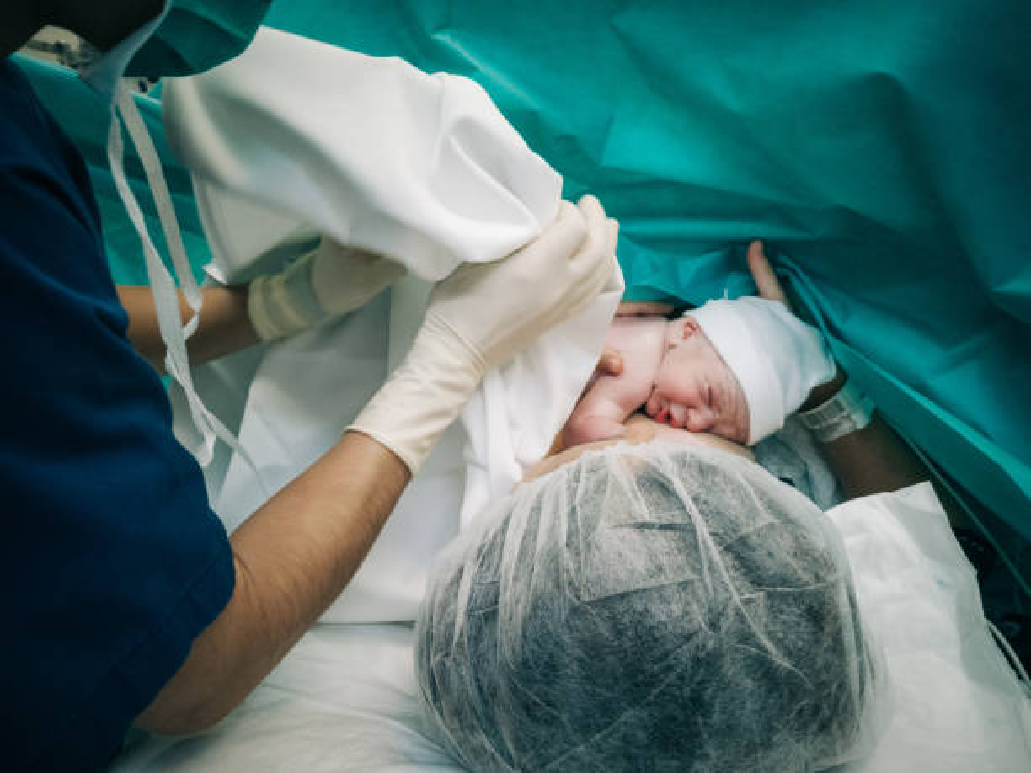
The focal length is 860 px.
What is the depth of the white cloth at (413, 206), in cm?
48.9
